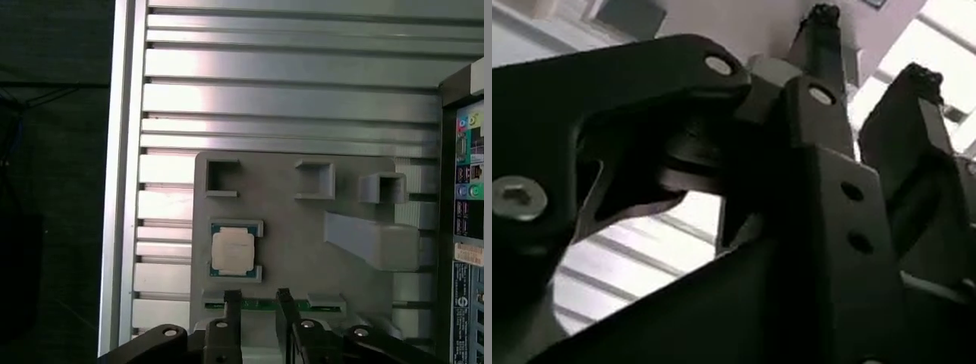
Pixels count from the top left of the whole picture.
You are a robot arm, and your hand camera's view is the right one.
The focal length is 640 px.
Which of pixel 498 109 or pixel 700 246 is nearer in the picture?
pixel 498 109

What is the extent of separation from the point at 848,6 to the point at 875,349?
264mm

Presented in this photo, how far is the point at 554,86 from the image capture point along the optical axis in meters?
0.091

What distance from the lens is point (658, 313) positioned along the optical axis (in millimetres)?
72

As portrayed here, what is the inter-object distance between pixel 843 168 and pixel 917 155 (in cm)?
3.9

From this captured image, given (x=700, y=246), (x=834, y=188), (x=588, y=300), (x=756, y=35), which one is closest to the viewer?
(x=834, y=188)

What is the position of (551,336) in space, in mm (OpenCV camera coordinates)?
(-20, 17, 74)

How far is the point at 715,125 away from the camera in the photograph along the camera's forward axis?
11.1 centimetres

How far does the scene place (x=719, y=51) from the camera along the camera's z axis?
116 mm

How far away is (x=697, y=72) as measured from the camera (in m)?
0.108

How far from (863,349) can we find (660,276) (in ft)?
1.287

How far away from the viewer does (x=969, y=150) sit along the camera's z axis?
14.17 inches

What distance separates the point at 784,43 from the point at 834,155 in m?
0.243

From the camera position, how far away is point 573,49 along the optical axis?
13.92 inches

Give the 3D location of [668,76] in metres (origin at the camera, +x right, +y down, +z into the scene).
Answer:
(-0.010, -0.017, 0.104)

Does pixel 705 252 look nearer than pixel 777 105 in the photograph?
No

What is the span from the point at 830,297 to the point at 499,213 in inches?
1.45

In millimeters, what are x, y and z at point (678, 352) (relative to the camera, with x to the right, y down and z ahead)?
(-6, 17, 69)

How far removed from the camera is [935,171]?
0.121m

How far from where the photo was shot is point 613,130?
3.85 inches

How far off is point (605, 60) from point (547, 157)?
0.026m

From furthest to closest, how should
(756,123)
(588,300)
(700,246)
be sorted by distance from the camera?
(588,300) → (700,246) → (756,123)
